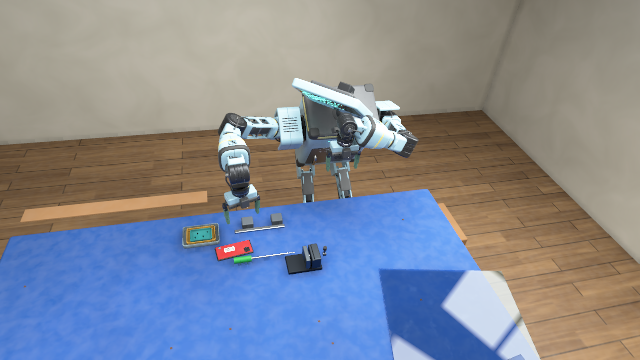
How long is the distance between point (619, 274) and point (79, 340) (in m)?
3.08

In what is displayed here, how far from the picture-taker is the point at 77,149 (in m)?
3.42

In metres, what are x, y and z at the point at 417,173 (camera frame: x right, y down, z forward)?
(0.802, -0.053, 3.454)

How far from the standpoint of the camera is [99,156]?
336.3cm

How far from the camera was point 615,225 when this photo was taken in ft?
9.78

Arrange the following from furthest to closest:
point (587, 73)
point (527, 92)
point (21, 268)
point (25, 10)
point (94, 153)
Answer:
point (527, 92) → point (94, 153) → point (587, 73) → point (25, 10) → point (21, 268)

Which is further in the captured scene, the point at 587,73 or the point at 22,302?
the point at 587,73

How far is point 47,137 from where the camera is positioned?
344.8cm

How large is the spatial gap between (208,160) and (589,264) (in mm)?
2867

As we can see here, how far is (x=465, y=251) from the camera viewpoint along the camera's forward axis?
1.83m

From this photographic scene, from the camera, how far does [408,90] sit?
3987 mm

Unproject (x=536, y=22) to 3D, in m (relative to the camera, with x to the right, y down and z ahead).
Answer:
(1.810, -1.316, 3.508)

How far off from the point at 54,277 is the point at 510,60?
12.674 ft

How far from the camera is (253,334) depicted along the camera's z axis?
146.8 centimetres

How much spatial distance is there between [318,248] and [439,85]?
279.4 cm

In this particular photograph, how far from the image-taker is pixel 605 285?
8.779ft

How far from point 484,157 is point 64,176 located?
11.198ft

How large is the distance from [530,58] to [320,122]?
2.62 metres

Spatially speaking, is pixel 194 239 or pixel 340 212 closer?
pixel 194 239

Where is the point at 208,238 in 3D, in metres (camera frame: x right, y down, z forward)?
(-0.469, 0.246, 1.767)

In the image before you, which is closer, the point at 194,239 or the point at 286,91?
the point at 194,239

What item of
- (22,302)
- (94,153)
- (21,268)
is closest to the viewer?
(22,302)

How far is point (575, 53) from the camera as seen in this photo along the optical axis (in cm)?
316.2
